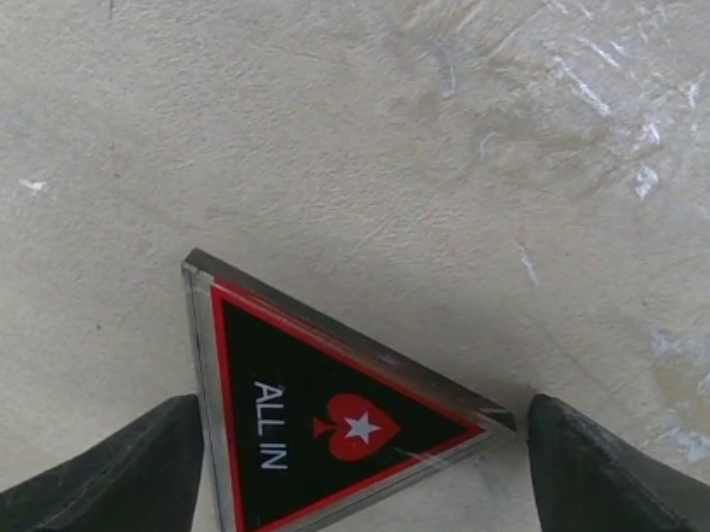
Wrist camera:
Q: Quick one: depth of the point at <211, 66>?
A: about 13.4 cm
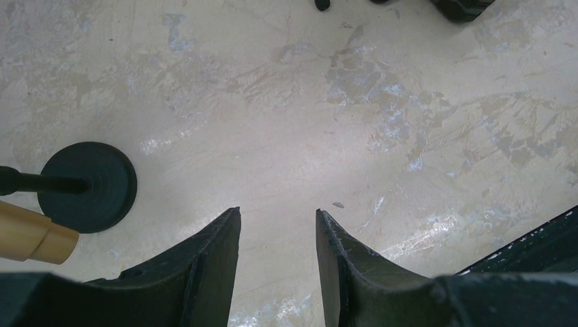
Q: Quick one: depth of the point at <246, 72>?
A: about 37.8 cm
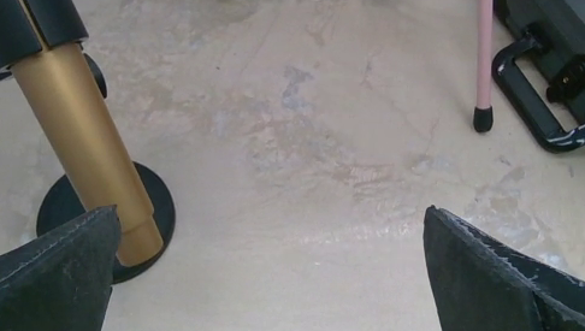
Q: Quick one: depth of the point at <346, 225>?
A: about 46.8 cm
